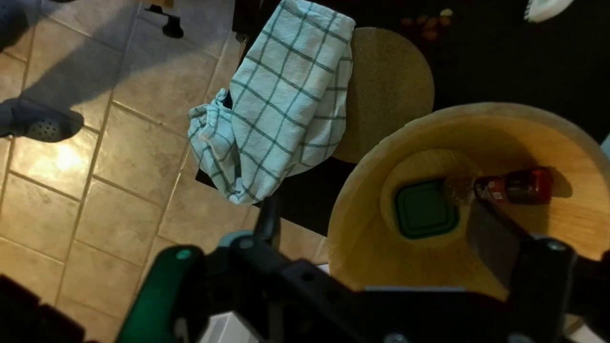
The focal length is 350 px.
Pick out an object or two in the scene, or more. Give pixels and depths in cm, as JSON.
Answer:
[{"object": "brown bowl", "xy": [410, 267], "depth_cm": 50.3}, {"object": "table", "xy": [308, 205], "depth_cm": 53.4}]

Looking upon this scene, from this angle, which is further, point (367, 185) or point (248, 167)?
point (248, 167)

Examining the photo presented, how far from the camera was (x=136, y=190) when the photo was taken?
1402mm

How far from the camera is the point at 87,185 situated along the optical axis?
4.616ft

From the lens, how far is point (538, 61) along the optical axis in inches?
17.87

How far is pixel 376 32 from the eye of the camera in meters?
0.450

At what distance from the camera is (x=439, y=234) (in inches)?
20.65

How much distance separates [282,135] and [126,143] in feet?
3.616

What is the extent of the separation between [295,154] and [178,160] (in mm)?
997

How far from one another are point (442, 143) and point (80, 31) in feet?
4.335

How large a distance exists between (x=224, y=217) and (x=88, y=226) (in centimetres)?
58.1

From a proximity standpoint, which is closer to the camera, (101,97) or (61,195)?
(101,97)

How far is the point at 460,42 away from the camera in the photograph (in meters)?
0.451

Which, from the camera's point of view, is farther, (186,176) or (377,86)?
(186,176)

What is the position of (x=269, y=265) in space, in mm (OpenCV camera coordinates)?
(-11, 26, 99)

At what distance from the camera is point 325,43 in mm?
425

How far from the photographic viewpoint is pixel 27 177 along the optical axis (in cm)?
141.3

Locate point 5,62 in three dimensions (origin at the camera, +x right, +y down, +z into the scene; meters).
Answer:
(-1.096, -0.402, 1.273)
